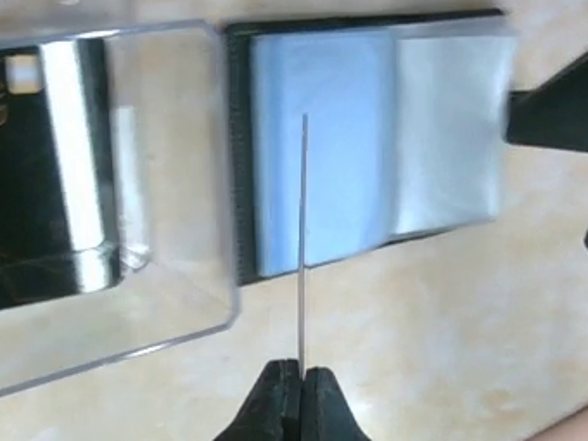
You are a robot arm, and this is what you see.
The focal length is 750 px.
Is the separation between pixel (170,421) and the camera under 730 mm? yes
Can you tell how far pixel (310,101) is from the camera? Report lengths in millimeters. I'd say 303 mm.
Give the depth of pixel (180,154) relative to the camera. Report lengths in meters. About 0.29 m.
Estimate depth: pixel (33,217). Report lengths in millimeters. Its depth is about 253 mm.
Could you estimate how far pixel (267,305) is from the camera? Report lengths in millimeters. 328 mm, roughly.
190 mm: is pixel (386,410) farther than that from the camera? yes
